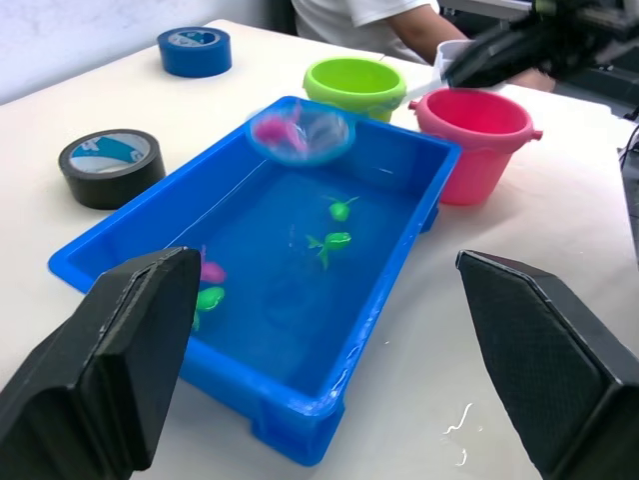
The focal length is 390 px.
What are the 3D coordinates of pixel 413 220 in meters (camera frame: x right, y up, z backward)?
(0.065, 0.012, -0.271)

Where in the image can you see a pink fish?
(210,271)

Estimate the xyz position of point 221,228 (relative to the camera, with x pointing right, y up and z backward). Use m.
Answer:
(-0.087, 0.009, -0.348)

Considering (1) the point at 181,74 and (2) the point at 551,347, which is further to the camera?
(1) the point at 181,74

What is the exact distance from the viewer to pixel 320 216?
370mm

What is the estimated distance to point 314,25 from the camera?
3.215 feet

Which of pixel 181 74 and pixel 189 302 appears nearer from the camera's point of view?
pixel 189 302

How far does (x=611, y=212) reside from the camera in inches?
17.59

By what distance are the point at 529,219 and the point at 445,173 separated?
0.559 ft

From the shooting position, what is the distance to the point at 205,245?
13.05 inches

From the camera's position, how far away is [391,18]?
0.864m

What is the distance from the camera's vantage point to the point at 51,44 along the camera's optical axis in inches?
24.35

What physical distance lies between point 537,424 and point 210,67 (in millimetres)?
700

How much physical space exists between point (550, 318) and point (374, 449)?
0.206m

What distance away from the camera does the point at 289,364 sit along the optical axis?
261mm

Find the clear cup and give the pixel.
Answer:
(452, 52)

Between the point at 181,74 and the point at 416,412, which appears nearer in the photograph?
the point at 416,412

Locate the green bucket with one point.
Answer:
(353, 84)

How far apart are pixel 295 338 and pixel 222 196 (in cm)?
16.5

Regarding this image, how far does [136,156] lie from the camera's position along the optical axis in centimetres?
41.2
